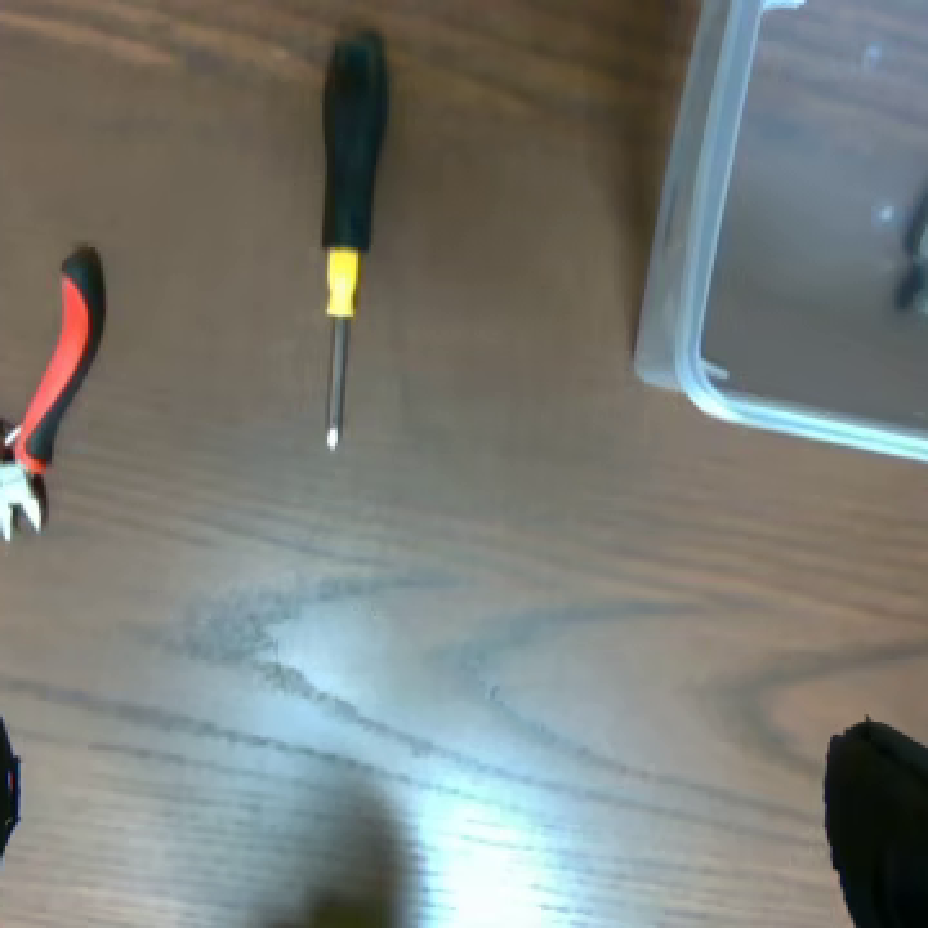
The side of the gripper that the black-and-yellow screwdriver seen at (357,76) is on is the left.
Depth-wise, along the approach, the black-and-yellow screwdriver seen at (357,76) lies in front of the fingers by 27 cm.
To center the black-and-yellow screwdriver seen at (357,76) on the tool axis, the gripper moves 3 cm left and 7 cm up.
